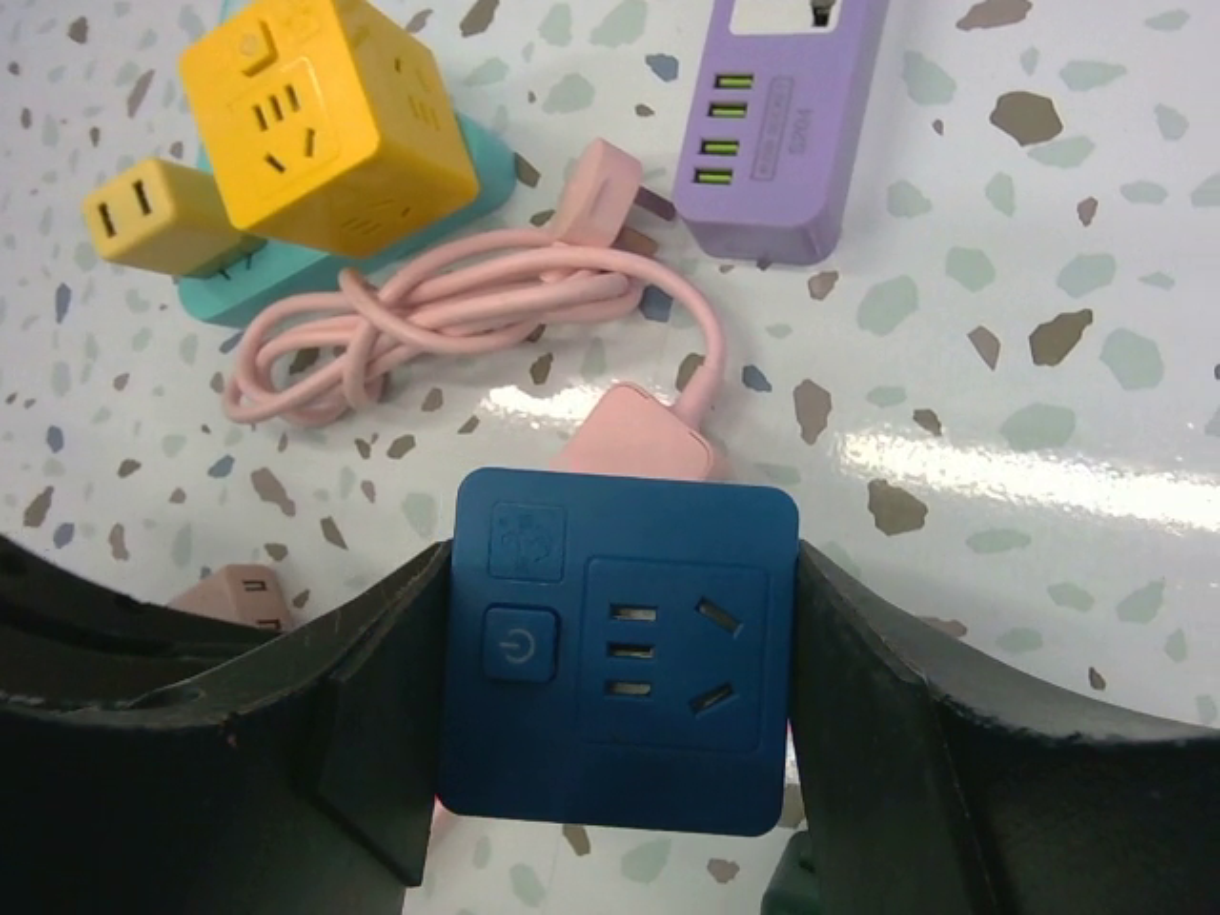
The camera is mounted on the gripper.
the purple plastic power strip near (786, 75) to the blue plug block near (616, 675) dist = 19.3 centimeters
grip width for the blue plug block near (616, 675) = 5.6 centimeters
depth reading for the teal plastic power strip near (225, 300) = 30.5 centimeters
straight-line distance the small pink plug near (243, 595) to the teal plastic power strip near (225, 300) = 12.0 centimeters
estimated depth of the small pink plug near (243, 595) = 29.5 centimeters
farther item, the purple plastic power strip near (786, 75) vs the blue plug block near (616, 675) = the purple plastic power strip
